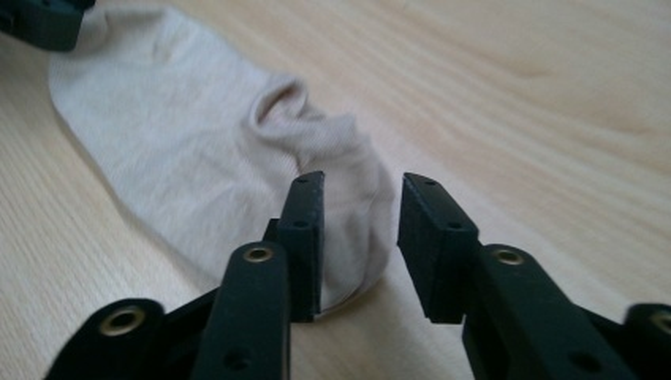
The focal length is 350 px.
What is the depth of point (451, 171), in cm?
14.7
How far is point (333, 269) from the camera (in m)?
0.105
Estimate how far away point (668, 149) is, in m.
0.152
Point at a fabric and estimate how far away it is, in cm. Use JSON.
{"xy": [198, 129], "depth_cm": 14.3}
